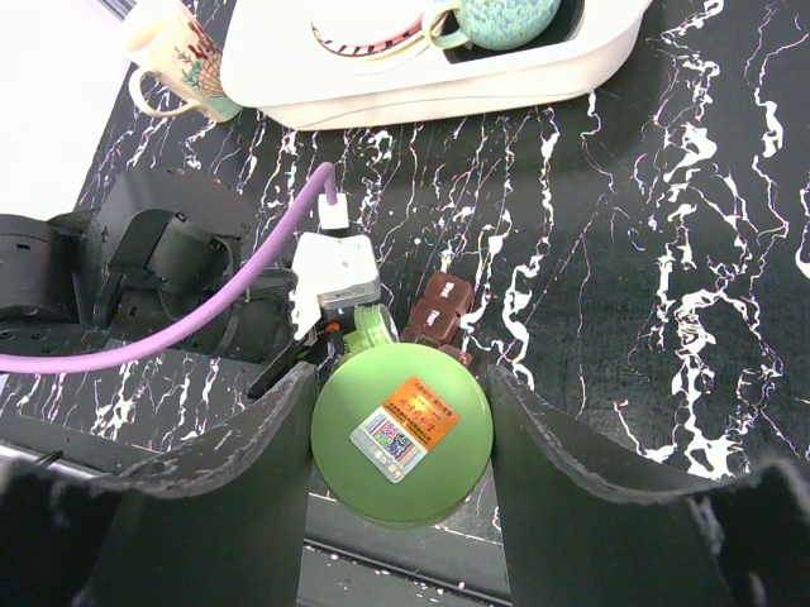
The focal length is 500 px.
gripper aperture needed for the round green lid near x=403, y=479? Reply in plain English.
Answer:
Maybe 2 inches.
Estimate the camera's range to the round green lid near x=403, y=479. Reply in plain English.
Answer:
Approximately 5 inches.
